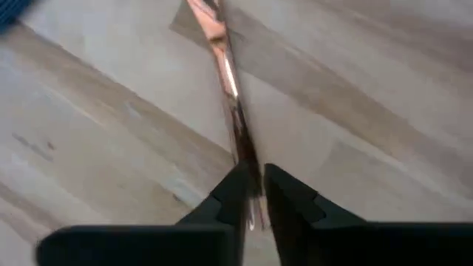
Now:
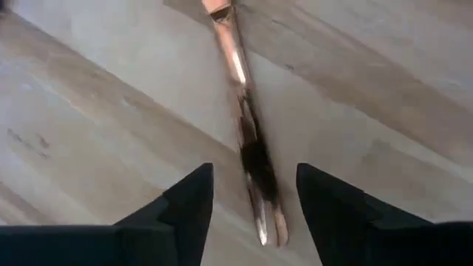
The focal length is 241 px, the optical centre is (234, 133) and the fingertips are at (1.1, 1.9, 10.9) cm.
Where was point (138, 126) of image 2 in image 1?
[142, 130]
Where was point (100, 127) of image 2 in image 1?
[106, 131]
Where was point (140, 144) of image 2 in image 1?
[142, 146]
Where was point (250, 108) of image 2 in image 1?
[240, 116]
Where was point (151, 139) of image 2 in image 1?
[152, 141]
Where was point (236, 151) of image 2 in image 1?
[229, 151]
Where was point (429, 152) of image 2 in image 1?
[377, 150]
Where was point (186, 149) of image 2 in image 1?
[185, 150]
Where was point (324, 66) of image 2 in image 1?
[297, 82]
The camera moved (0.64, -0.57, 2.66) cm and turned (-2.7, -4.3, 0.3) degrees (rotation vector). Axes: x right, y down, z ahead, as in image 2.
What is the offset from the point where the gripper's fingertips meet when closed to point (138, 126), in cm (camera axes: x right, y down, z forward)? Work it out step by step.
Match in image 1: (142, 130)
Lens distortion: small
Without the rotation = (142, 130) rotated by (2.7, 4.3, -0.3) degrees = (162, 119)
Shift in x = 162 − 138 = 24 px
Pixels from centre = 162 − 234 = -72 px
Depth = (focal length × move right − pixels from centre × move ahead) ÷ shift = (241 × 0.64 − (-72) × 2.66) ÷ 24 = (154.24 − (-191.52)) ÷ 24 = 345.76 ÷ 24 = 14.4 cm
Right of the camera = (x − centre x) × depth ÷ focal length = (138 − 234) × 14.4 ÷ 241 = -5.7 cm
Down from the camera = (y − centre y) × depth ÷ focal length = (126 − 133) × 14.4 ÷ 241 = -0.4 cm
From the fingertips = (right, down, depth) − fingertips = (-5.7, -0.4, 14.4) − (1.1, 1.9, 10.9) = (-6.8, -2.3, 3.5) cm
Between the fingers? no
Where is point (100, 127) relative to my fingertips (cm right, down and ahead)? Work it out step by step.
Match in image 1: (106, 131)
Lens distortion: small
Without the rotation = (106, 131) rotated by (2.7, 4.3, -0.3) degrees = (128, 121)
Shift in x = 128 − 100 = 28 px
Pixels from centre = 128 − 234 = -106 px
Depth = (focal length × move right − pixels from centre × move ahead) ÷ shift = (241 × 0.64 − (-106) × 2.66) ÷ 28 = (154.24 − (-281.96)) ÷ 28 = 436.2 ÷ 28 = 15.6 cm
Right of the camera = (x − centre x) × depth ÷ focal length = (100 − 234) × 15.6 ÷ 241 = -8.7 cm
Down from the camera = (y − centre y) × depth ÷ focal length = (127 − 133) × 15.6 ÷ 241 = -0.4 cm
From the fingertips = (right, down, depth) − fingertips = (-8.7, -0.4, 15.6) − (1.1, 1.9, 10.9) = (-9.8, -2.3, 4.7) cm
Between the fingers? no
